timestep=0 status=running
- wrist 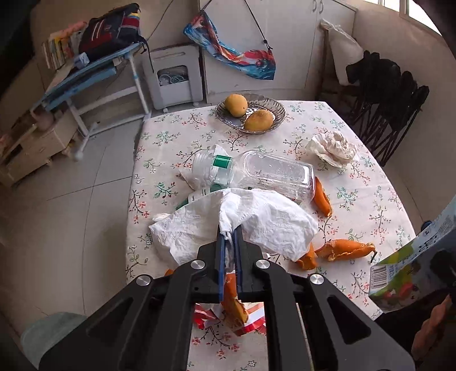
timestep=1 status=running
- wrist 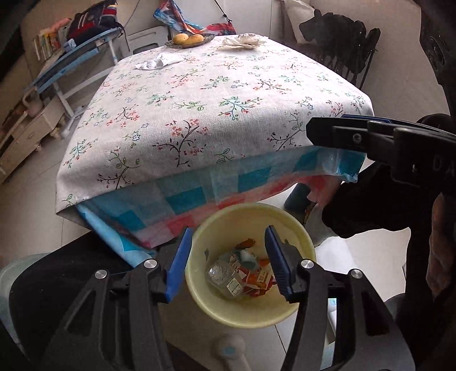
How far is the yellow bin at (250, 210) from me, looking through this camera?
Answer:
Around 31.1 centimeters
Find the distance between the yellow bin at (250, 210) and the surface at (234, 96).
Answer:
Around 19.5 centimeters
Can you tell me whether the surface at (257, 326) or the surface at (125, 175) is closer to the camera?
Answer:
The surface at (125, 175)
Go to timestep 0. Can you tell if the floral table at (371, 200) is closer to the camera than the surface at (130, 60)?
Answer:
Yes
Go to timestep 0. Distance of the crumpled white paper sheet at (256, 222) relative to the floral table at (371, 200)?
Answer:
Around 26.2 centimeters
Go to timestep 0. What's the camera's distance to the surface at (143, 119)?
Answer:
Around 109.7 centimeters
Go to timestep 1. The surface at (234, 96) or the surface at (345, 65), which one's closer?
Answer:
The surface at (234, 96)
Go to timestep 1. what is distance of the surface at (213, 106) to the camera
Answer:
Around 17.8 centimeters
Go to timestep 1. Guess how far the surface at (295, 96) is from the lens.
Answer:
Around 19.0 centimeters
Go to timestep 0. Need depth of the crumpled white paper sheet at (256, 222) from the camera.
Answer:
Around 11.9 centimeters
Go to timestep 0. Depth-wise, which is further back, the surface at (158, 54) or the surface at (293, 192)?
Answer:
The surface at (158, 54)
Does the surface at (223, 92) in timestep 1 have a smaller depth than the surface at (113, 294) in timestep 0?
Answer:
Yes
